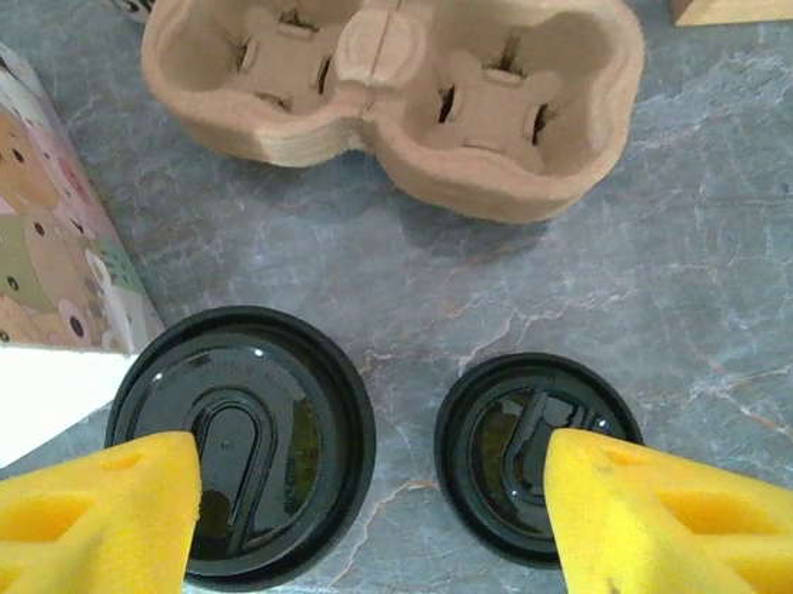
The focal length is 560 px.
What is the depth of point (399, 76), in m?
0.24
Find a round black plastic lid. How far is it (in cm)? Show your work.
Position in the image: (272, 401)
Edges: (180, 322), (322, 557)
Size in the image = sqrt((322 - 180)**2 + (557 - 322)**2) = 275 px
Real size ~ 8.7 cm
Depth = focal length * real size / size in the image = 560 * 8.7 / 275 = 17.7 cm
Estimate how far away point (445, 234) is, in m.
0.30
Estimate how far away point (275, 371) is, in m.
0.17
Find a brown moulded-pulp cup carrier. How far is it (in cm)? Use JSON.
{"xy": [485, 73], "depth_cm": 27.3}
